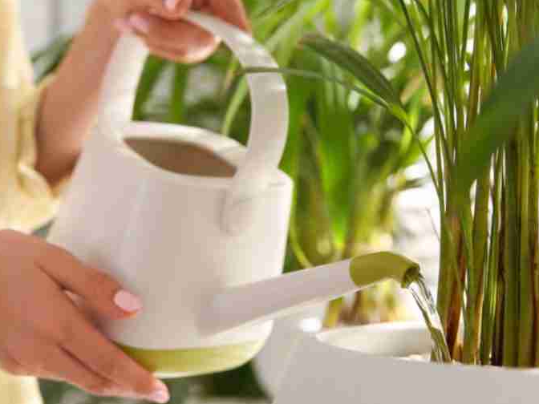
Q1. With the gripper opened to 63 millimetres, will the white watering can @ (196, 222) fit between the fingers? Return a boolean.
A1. False

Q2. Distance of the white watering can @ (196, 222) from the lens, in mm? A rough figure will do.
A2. Roughly 1049 millimetres.

